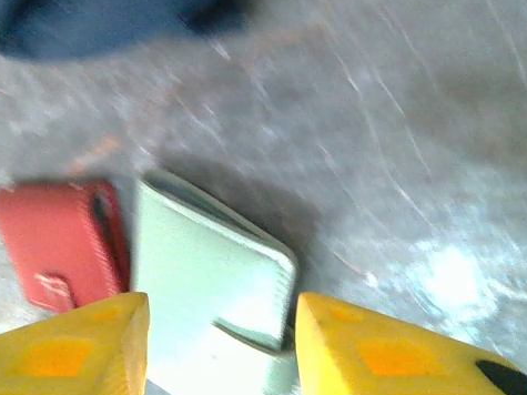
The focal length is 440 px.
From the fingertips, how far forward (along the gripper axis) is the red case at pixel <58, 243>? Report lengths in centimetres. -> 11.4 centimetres along the approach axis.
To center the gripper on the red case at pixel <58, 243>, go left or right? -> Looks like left.
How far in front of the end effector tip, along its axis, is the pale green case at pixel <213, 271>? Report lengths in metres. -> Close to 0.060 metres.
